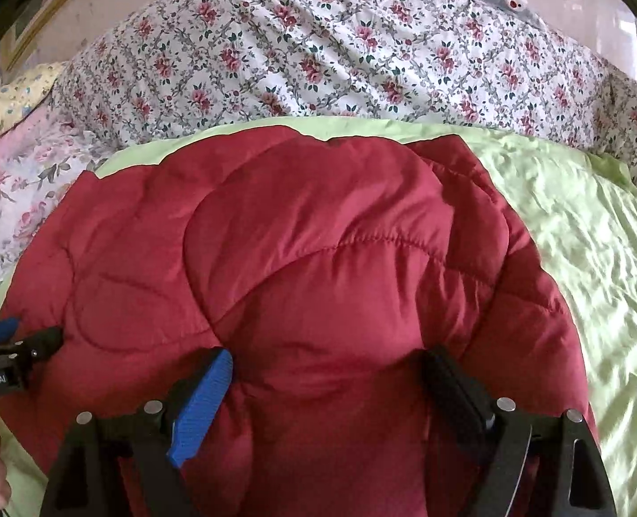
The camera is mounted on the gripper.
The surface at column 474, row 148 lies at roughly 13.5 inches from the camera.
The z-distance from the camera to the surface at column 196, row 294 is 4.7 inches.
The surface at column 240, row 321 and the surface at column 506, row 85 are 22.5 inches apart.
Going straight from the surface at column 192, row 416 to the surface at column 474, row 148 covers 17.5 inches.
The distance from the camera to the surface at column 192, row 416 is 2.7 inches.
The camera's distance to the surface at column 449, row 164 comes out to 6.4 inches.
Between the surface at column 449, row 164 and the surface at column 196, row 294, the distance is 6.8 inches.
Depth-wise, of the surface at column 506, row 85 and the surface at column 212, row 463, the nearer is the surface at column 212, row 463.
